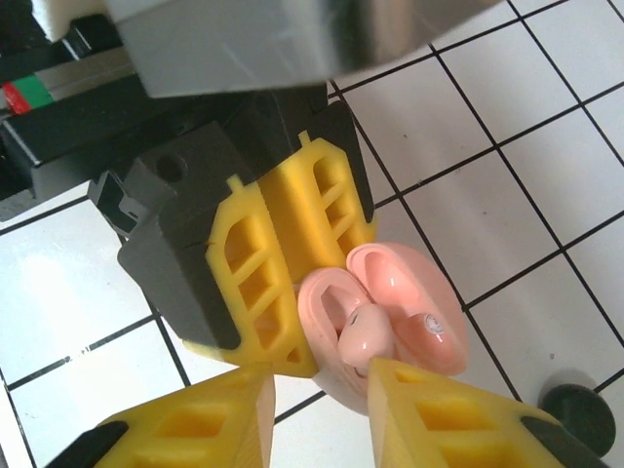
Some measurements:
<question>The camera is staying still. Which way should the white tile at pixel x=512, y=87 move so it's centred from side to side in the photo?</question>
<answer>left</answer>
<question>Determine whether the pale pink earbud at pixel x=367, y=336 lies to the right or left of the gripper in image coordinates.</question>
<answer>right</answer>
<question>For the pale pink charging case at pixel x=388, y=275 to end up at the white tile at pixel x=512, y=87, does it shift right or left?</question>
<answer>right</answer>
